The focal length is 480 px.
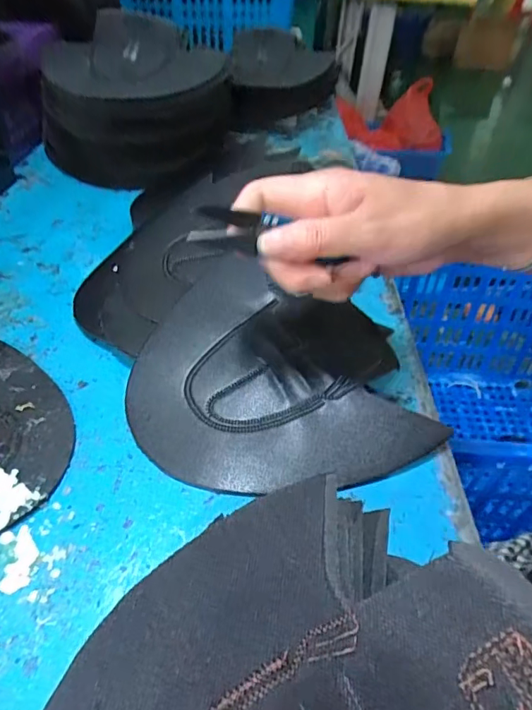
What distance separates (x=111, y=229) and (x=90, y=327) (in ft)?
0.483

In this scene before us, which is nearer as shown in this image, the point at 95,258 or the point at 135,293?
the point at 135,293

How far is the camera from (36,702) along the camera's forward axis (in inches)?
7.37

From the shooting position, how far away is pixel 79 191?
1.692 ft

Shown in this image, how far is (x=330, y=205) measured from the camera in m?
0.255

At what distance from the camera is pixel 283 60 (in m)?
0.698

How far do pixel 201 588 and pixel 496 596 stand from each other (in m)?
0.099

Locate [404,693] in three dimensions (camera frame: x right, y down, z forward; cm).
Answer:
(4.2, 10.2, 14.4)

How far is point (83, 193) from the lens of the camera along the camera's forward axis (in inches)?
20.13

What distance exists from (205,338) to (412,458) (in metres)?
0.147

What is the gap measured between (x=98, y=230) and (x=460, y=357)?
2.320 feet

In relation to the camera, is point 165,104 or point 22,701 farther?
point 165,104

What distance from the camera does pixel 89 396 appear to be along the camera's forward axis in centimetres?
30.2

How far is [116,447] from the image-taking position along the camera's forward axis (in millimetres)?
275

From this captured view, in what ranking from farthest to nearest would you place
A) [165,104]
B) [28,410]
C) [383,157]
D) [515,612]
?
[383,157]
[165,104]
[28,410]
[515,612]

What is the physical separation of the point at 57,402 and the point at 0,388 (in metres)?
0.039

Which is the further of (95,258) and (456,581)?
(95,258)

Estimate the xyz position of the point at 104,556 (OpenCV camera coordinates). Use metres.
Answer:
(-0.078, 0.097, 0.230)

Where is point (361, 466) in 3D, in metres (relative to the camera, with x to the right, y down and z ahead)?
(0.054, 0.063, 0.269)

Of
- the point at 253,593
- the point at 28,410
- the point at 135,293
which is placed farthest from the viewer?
the point at 135,293

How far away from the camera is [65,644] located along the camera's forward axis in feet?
0.663

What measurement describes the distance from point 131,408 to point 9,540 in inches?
3.63

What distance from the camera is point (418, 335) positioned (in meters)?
0.881
